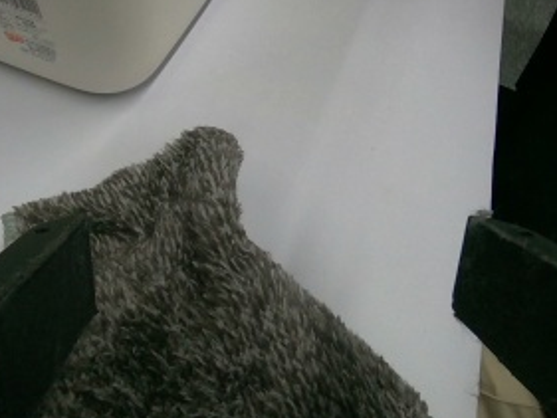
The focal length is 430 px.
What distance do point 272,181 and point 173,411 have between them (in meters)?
0.13

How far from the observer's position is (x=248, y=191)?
0.21 m

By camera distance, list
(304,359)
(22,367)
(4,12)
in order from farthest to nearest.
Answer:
(4,12) > (304,359) > (22,367)

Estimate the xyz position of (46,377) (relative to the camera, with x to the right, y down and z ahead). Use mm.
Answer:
(-40, 29, 70)

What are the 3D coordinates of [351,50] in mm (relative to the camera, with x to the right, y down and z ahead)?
(45, -99, 273)

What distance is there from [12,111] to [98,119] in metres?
0.04

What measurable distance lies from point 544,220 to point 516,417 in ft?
0.59

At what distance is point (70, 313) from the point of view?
0.258 ft

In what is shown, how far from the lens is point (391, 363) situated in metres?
0.19

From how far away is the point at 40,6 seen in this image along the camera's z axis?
0.534 ft

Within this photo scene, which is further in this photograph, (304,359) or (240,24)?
(240,24)

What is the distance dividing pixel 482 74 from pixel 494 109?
0.03 m

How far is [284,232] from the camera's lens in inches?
8.19

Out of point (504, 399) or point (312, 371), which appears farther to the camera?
point (504, 399)

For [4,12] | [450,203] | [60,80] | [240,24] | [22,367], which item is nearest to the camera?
[22,367]

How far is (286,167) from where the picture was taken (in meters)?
0.23

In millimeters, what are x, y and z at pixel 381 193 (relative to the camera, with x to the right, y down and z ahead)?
(52, -8, 228)

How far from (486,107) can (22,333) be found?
27.4 centimetres

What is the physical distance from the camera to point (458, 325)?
0.663 ft

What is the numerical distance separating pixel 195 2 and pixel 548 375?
24.0 centimetres

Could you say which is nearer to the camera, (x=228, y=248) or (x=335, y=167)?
(x=228, y=248)

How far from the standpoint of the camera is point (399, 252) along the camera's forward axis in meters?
0.21

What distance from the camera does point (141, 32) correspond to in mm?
190
